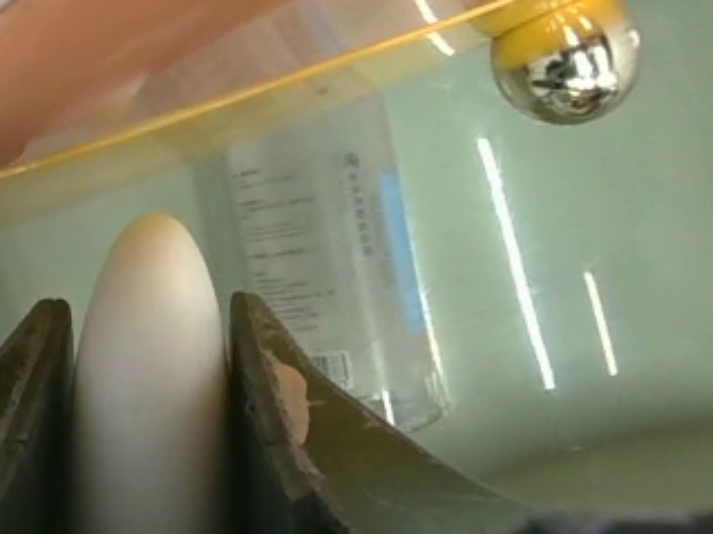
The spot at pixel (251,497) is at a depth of 10cm.
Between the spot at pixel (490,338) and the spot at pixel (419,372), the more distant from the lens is the spot at pixel (490,338).
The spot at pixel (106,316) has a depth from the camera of 11cm.
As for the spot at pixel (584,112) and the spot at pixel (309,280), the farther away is the spot at pixel (309,280).
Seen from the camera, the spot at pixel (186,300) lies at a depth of 11cm.
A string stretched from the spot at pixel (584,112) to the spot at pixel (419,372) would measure 10cm.
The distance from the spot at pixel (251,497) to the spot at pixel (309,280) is 13cm.
